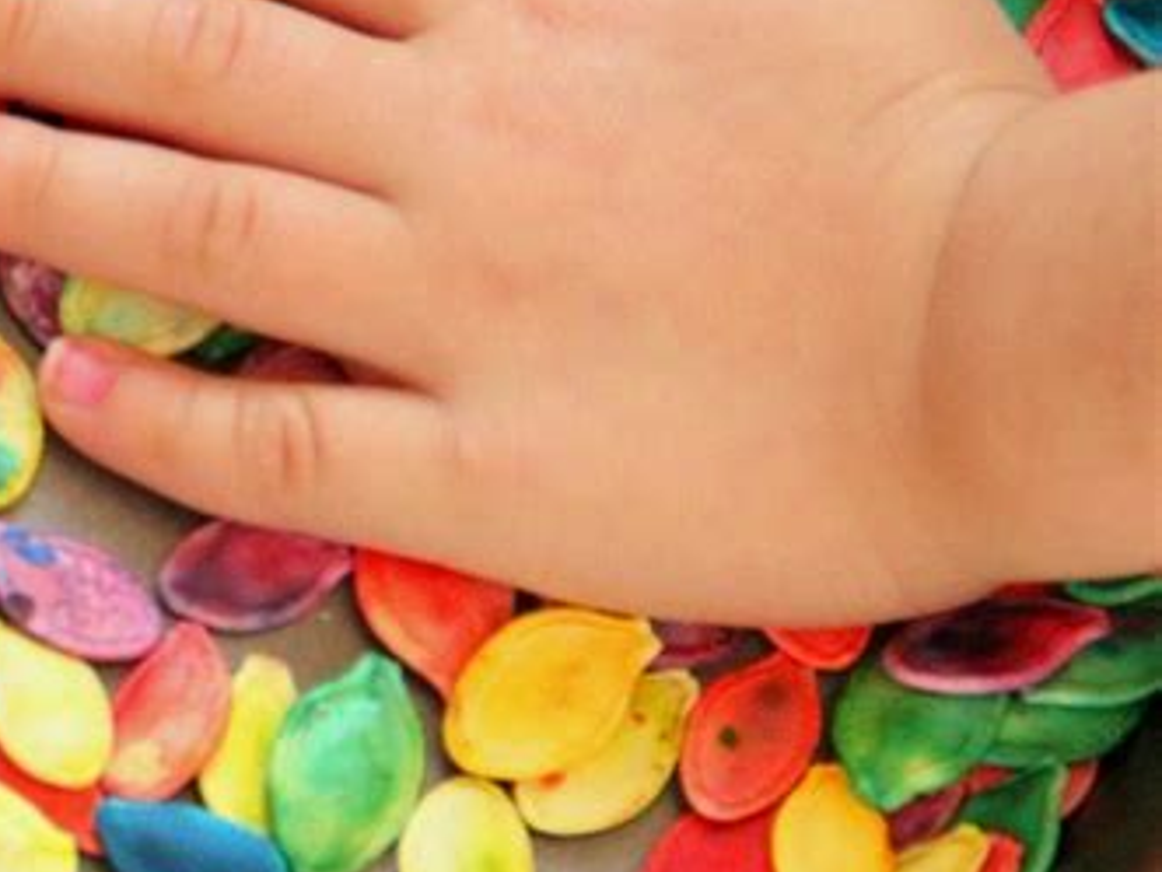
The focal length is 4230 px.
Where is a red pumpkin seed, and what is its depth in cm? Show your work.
Location: (750, 737)
Opposite edges: (701, 814), (799, 667)
Apparent span = √((799 − 701)² + (814 − 667)²) = 177 px
Real span ≈ 1.7 cm
Depth = focal length × real span / apparent span = 4230 × 1.7 / 177 = 40.6 cm
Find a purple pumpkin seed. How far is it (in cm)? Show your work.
Location: (992, 646)
Opposite edges: (883, 663), (1107, 625)
Apparent span = √((1107 − 883)² + (663 − 625)²) = 227 px
Real span ≈ 2.2 cm
Depth = focal length × real span / apparent span = 4230 × 2.2 / 227 = 41.0 cm
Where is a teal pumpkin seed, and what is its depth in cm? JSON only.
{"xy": [344, 772], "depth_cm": 38.8}
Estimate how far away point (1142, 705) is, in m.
0.41
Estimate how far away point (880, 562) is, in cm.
39.4
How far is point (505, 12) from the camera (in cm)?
40.3
